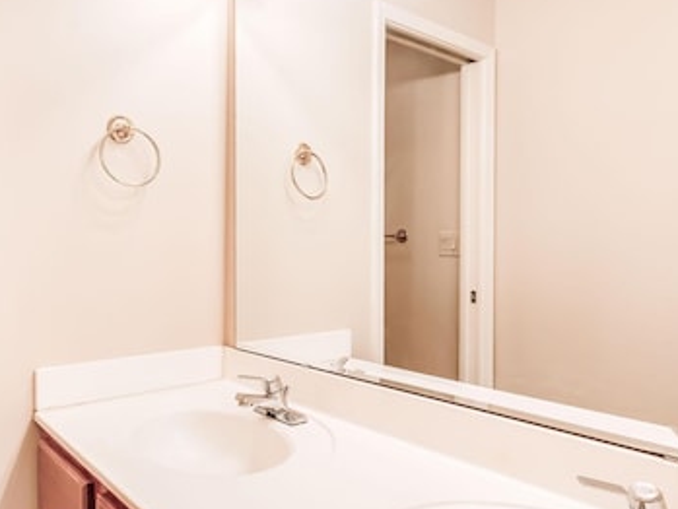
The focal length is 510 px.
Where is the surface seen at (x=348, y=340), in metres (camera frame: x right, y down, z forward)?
(0.01, 0.21, 1.24)

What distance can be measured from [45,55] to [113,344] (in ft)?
2.40

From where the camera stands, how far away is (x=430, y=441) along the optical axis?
3.25ft

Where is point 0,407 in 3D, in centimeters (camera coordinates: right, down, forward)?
(-78, 35, 106)

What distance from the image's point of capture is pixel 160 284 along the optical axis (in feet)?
4.42

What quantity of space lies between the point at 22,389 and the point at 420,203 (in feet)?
3.28

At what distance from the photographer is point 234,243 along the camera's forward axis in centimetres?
148

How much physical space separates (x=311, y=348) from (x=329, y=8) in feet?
2.84

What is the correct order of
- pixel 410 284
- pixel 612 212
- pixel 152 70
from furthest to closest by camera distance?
pixel 152 70, pixel 410 284, pixel 612 212

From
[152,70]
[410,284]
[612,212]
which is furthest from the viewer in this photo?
[152,70]

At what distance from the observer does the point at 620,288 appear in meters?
0.85

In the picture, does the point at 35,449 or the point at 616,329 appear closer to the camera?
the point at 616,329

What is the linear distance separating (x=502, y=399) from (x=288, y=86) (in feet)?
3.13

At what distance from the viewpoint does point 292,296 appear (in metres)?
1.38

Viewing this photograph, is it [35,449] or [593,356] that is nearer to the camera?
[593,356]

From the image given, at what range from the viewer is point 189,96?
4.62 ft

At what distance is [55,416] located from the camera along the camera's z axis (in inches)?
42.8

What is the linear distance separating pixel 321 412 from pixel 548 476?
1.70ft

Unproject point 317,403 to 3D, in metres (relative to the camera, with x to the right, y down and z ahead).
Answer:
(-0.06, 0.36, 1.22)

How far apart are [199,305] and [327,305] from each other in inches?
15.8

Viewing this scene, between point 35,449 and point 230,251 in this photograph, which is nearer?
point 35,449

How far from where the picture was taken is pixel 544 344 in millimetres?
929

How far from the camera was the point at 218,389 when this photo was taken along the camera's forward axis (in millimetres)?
1384
